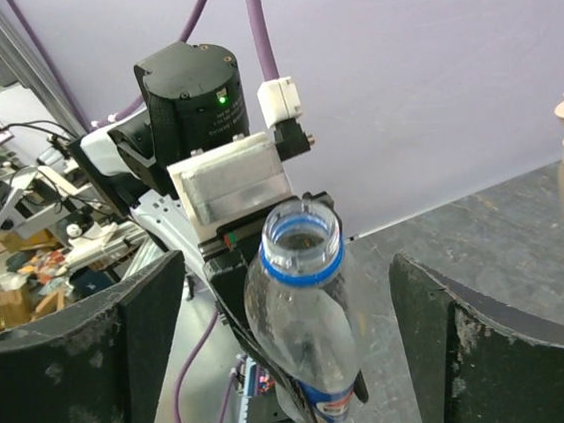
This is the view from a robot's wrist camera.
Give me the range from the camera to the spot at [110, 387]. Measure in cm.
9.0 centimetres.
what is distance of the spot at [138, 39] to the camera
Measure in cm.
65.9 centimetres.
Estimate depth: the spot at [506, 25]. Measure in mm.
624 millimetres.
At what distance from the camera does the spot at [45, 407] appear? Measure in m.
0.067 metres.
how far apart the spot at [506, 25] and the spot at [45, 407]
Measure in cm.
76.8 centimetres.
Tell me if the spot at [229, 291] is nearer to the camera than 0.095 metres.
No.
